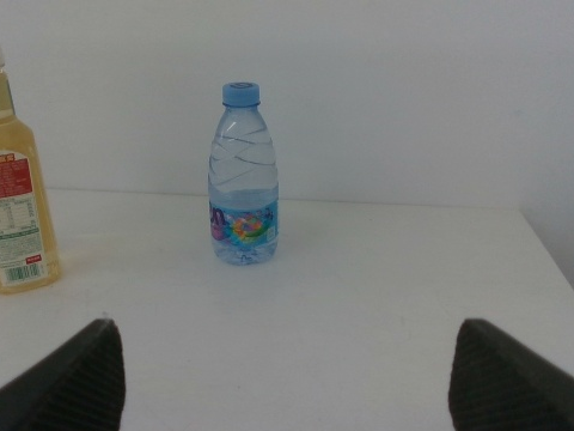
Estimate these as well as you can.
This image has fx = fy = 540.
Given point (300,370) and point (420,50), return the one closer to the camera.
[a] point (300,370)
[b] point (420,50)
[a] point (300,370)
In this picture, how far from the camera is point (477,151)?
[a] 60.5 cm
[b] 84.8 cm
[a] 60.5 cm
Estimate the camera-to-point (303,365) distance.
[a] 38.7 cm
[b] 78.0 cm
[a] 38.7 cm
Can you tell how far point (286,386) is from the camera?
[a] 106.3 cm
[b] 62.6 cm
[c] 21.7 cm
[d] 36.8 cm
[d] 36.8 cm
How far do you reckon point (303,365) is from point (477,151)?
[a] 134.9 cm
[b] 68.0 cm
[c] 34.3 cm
[c] 34.3 cm
